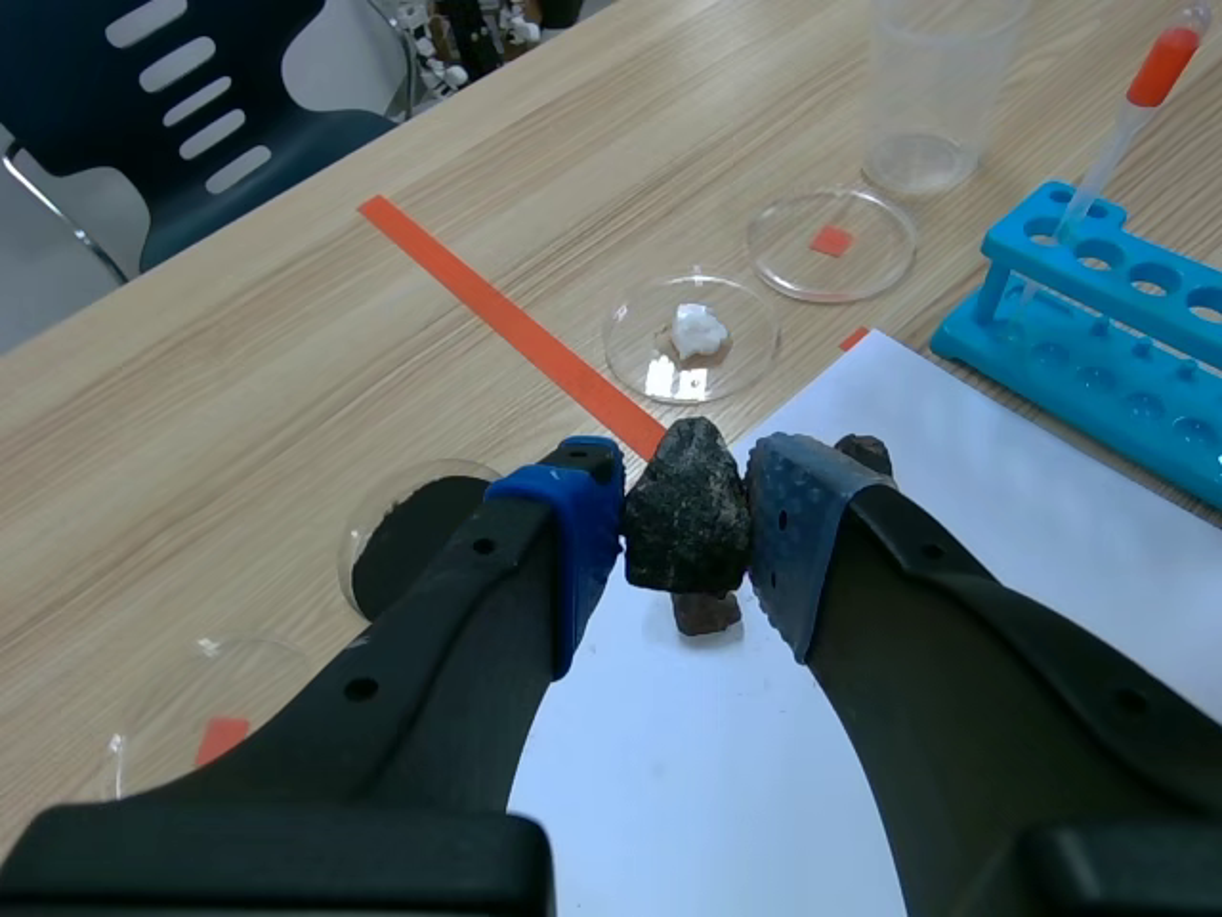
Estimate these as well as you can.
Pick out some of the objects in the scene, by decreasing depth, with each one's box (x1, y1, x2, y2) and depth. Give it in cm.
- dark blue chair: [0, 0, 395, 283]; 106.9 cm
- clear petri dish: [747, 187, 916, 304]; 42.6 cm
- clear petri dish: [603, 269, 779, 405]; 40.0 cm
- clear plastic cup: [863, 0, 1029, 195]; 38.9 cm
- white cotton ball: [670, 304, 729, 361]; 38.6 cm
- orange tape strip: [359, 197, 664, 460]; 37.9 cm
- clear petri dish: [338, 458, 500, 621]; 37.0 cm
- blue test tube rack: [932, 181, 1222, 508]; 34.5 cm
- clear petri dish: [101, 636, 311, 799]; 32.2 cm
- orange tape strip: [195, 716, 250, 768]; 31.5 cm
- white paper sheet: [512, 332, 1222, 917]; 28.0 cm
- plastic dropper pipette: [1022, 0, 1212, 306]; 24.0 cm

